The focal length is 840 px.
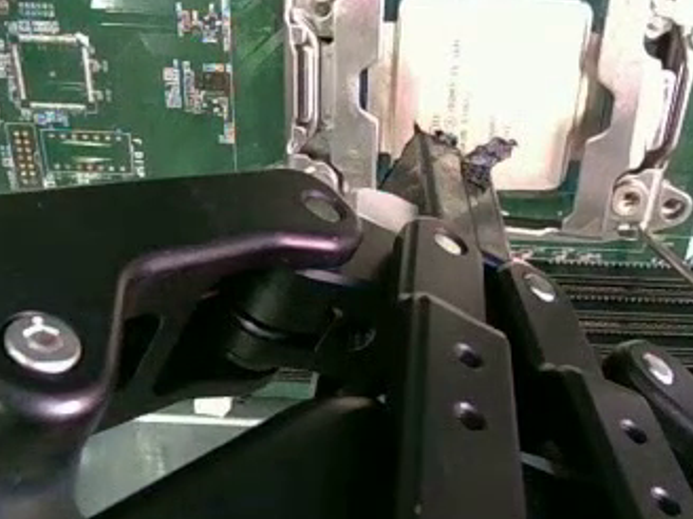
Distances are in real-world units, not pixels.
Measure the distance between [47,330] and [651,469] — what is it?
0.203 ft

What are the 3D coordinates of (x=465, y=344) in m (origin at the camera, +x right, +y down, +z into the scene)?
(0.014, 0.010, 0.095)

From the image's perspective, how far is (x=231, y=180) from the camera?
0.108 m

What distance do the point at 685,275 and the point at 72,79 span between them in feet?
0.485

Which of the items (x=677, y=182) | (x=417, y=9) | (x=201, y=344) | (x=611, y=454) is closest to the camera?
(x=611, y=454)

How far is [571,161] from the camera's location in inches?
7.01

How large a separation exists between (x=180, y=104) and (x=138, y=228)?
0.099m

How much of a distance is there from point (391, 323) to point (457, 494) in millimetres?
32

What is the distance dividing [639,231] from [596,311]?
0.026 m

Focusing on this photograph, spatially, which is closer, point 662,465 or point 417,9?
point 662,465

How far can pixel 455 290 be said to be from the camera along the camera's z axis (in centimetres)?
10.9

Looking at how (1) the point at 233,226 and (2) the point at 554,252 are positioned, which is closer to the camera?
(1) the point at 233,226

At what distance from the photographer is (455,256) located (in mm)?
118

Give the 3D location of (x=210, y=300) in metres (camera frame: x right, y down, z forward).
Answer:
(-0.017, 0.005, 0.108)

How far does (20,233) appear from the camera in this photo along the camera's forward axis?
3.26 inches

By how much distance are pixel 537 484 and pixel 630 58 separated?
0.100 meters

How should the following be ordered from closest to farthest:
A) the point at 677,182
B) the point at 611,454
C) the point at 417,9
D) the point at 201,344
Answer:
the point at 611,454 → the point at 201,344 → the point at 417,9 → the point at 677,182

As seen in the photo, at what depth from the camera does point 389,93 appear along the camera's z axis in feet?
0.571

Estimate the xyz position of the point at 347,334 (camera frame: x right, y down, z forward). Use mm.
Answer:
(0, 10, 112)

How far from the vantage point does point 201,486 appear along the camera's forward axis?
0.073 metres

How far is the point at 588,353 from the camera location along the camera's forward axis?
0.110 m

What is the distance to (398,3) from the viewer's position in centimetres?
16.4

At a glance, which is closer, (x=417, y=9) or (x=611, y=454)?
(x=611, y=454)
